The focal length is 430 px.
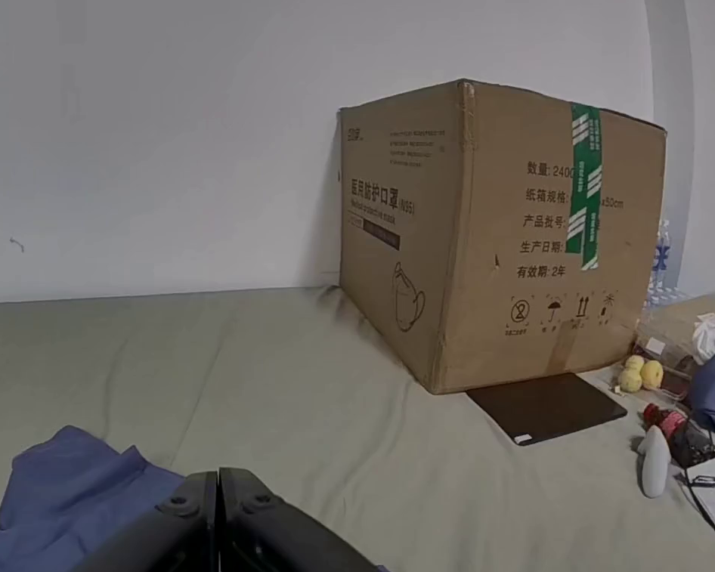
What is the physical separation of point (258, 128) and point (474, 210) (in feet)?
2.171

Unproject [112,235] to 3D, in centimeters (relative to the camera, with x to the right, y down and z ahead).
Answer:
(-63.4, -13.8, 99.0)

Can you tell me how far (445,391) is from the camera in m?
0.721

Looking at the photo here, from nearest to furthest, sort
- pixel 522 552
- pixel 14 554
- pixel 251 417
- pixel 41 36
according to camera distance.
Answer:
1. pixel 14 554
2. pixel 522 552
3. pixel 251 417
4. pixel 41 36

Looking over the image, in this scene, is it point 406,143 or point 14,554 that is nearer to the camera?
point 14,554

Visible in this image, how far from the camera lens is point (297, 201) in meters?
1.141

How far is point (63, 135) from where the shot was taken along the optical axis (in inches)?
34.17

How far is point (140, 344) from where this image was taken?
0.767 meters

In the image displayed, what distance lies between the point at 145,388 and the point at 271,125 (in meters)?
0.744

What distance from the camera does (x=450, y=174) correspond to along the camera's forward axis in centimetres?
63.5

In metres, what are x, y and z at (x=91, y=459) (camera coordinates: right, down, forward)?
(-0.322, 0.226, 0.438)

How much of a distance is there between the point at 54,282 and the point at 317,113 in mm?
862

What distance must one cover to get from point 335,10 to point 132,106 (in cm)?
59.8

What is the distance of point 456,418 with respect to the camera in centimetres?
64.2

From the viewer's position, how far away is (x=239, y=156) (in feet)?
3.447

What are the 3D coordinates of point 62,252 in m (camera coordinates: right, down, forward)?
(-0.776, -0.093, 0.952)

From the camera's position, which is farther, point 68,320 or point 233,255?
point 233,255

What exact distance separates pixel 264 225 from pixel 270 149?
206mm

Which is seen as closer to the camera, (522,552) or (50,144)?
(522,552)

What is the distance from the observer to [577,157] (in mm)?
664

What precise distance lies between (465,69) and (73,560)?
141.3 centimetres

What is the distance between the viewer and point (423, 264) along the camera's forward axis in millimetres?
743

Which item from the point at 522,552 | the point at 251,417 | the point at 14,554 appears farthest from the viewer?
the point at 251,417
